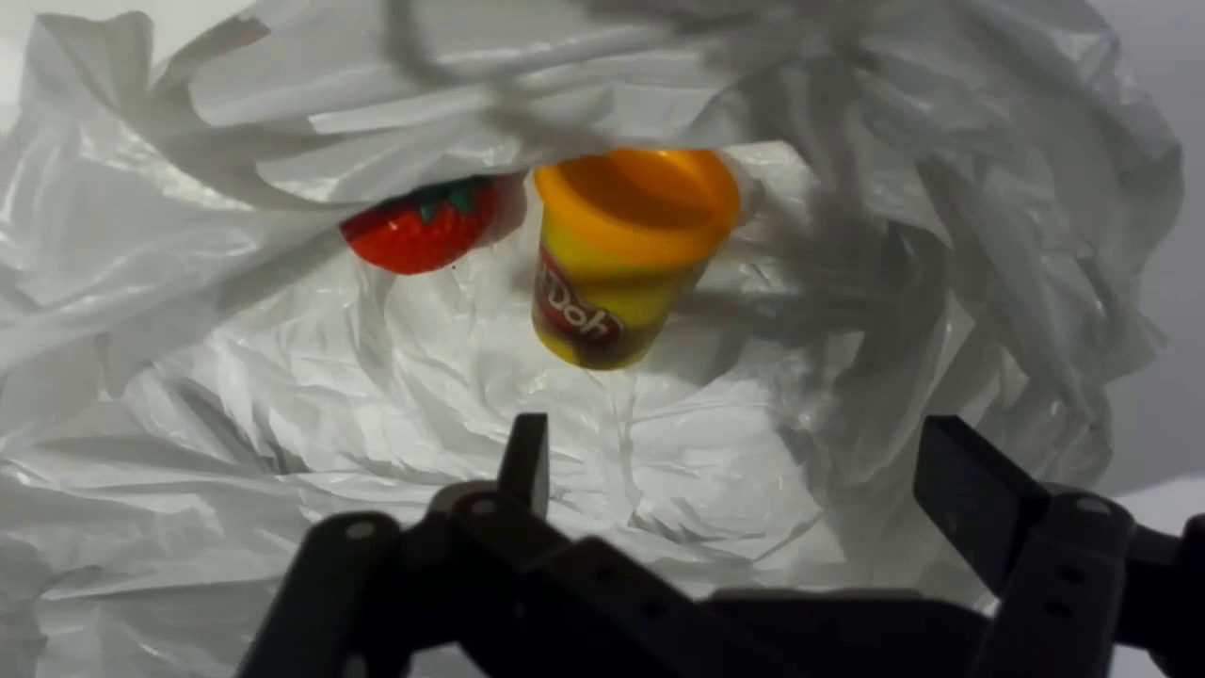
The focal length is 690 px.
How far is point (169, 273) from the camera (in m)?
0.125
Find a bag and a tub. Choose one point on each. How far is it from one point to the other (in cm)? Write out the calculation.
Bag: at (169, 244), depth ≈ 12.3 cm
Tub: at (625, 273), depth ≈ 16.3 cm
Gap in the image plane ≈ 8.3 cm
Depth gap = 16.3 - 12.3 = 4.0 cm
Distance = √(gap in the image plane² + depth gap²) = √(8.3² + 4.0²) = 9.2 cm
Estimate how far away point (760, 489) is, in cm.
25.6
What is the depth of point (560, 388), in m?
0.245
